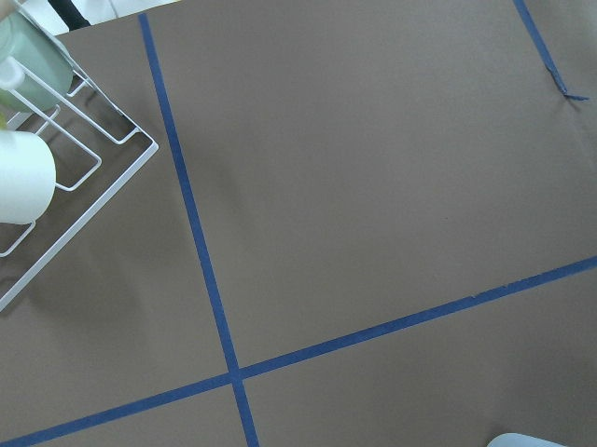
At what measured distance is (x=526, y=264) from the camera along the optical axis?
414 millimetres

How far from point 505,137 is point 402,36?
0.152 meters

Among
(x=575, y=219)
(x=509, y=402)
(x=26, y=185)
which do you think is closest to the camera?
(x=26, y=185)

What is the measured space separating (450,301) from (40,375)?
0.388 m

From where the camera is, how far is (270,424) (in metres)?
0.389

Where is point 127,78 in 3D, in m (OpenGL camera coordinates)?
(-0.181, 0.156, -0.458)

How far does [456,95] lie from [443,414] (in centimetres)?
31.3

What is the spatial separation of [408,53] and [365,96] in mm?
68

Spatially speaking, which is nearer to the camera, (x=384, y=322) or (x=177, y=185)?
(x=384, y=322)

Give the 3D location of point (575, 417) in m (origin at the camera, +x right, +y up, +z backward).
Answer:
(0.247, -0.172, -0.386)

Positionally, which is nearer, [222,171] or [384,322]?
[384,322]

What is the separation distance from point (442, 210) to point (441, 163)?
0.049 meters

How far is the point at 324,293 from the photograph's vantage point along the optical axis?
41.1 cm

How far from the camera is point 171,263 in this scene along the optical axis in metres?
0.419

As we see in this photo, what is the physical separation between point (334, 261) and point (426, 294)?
92mm

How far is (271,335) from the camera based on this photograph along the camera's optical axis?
15.92 inches

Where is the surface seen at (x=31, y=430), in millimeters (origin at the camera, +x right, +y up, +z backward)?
(-243, -186, -391)

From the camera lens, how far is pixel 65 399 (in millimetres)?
396

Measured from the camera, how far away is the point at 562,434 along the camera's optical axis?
15.09 inches

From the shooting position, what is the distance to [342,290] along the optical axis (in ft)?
1.350

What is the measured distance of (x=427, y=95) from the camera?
1.477ft

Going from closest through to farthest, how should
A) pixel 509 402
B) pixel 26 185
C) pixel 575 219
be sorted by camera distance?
pixel 26 185, pixel 509 402, pixel 575 219
